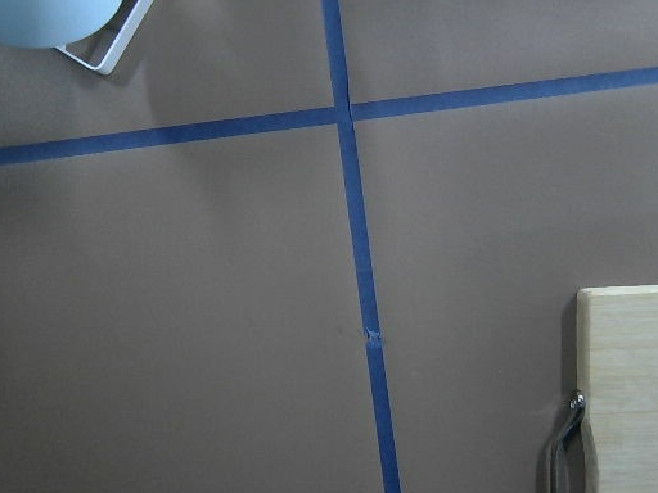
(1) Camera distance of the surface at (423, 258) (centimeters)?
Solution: Maybe 36.0 centimeters.
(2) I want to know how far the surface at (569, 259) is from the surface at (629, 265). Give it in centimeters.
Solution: Around 3.7 centimeters, point to point.
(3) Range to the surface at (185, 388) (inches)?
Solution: Its depth is about 14.4 inches.
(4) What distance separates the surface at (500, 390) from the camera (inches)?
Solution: It's roughly 14.3 inches from the lens.
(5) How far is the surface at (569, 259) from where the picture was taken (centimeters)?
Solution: Depth: 35.8 centimeters.
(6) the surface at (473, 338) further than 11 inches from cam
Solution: yes
